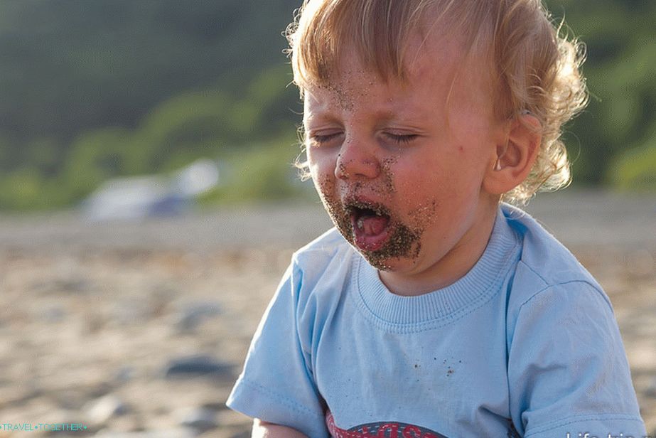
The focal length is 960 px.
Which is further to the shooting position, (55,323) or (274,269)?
(274,269)

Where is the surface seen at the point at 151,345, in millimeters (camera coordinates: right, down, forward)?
(-653, 468, 3541)

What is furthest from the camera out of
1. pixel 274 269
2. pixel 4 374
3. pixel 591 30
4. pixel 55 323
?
pixel 591 30

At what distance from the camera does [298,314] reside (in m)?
2.05

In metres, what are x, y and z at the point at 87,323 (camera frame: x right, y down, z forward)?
(-1.01, 0.44, 4.02)

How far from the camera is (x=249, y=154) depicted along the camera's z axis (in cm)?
1180

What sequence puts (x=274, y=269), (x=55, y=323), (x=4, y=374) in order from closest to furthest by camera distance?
(x=4, y=374)
(x=55, y=323)
(x=274, y=269)

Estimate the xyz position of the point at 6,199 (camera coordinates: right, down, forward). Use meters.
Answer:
(-3.89, -0.24, 11.62)

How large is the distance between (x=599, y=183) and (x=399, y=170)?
26.6ft

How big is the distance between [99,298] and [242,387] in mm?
2752

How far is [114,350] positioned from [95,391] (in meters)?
0.48

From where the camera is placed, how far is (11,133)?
44.3 ft

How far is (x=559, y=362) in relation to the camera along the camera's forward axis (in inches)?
66.2

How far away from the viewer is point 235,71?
14.1m

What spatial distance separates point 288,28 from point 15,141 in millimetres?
12014

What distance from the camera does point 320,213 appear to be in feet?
25.9

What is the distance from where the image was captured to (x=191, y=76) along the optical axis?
14.2 meters

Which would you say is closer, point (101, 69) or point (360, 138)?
point (360, 138)

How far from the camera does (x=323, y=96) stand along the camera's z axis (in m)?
1.78

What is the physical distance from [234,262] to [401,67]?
4376mm

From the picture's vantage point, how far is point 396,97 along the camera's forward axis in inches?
67.1

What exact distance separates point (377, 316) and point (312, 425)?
0.29 meters

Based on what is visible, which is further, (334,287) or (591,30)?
(591,30)
